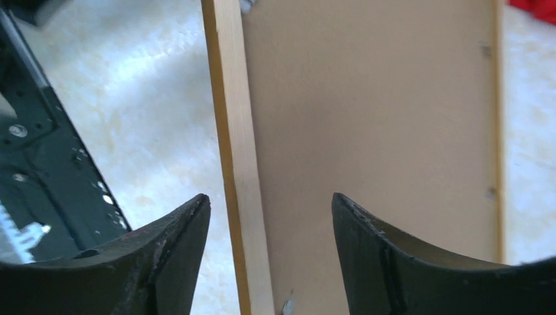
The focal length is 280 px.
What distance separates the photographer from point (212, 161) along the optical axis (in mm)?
336

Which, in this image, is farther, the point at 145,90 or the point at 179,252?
the point at 145,90

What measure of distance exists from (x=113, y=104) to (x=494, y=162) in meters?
0.462

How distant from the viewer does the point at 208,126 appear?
332 mm

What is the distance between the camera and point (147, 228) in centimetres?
9.6

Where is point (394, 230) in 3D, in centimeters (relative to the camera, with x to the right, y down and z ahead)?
(4.0, 2.4, 9.7)

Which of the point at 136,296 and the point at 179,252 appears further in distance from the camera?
the point at 179,252

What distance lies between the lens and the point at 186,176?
337 millimetres

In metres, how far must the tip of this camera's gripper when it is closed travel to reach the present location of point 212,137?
0.204

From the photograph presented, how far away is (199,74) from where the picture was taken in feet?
1.070

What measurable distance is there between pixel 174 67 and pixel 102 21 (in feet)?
0.315

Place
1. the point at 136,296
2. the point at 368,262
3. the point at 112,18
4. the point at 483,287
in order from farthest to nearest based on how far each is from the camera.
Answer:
1. the point at 112,18
2. the point at 368,262
3. the point at 136,296
4. the point at 483,287

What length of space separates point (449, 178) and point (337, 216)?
0.855 feet

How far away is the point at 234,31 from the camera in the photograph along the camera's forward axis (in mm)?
153

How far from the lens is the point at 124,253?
7.3 cm

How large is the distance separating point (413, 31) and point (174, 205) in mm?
337

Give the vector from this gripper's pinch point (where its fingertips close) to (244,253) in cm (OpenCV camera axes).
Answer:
(-1.4, 3.0, 0.3)

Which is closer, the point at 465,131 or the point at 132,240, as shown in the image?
the point at 132,240

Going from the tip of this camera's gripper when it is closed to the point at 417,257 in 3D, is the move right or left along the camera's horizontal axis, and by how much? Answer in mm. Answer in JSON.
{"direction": "right", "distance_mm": 39}

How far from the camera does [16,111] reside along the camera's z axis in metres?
0.318

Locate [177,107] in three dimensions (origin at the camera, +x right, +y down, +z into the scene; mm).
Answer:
(-118, -60, 329)

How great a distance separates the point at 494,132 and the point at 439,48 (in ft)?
0.408

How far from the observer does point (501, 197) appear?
0.348 meters

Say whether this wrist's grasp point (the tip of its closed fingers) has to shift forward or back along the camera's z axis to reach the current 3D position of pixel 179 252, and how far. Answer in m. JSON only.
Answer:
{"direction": "back", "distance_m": 0.049}

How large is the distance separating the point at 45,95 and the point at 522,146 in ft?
1.872

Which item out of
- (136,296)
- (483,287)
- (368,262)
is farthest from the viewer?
(368,262)

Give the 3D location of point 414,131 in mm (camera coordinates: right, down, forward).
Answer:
(153, -31, 316)
